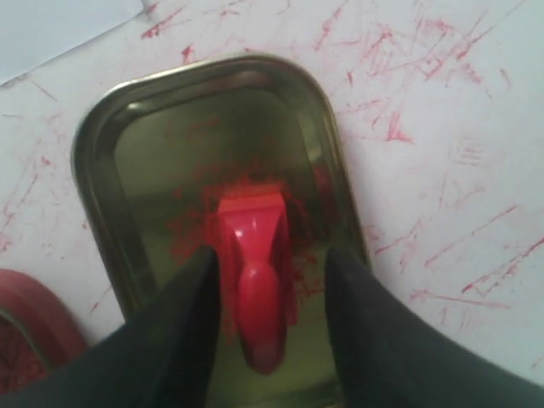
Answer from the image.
Would the hand remain short of the white paper at column 40, row 30 following a 1.8 centimetres forward move along its axis? Reply YES or NO.
Answer:
YES
Is the white paper at column 40, row 30 to your left, gripper-wise? Reply YES or NO.
Answer:
YES
wrist camera vertical offset from the tool axis to the white paper at column 40, row 30
In cm, please.
Answer:
7.2 centimetres up
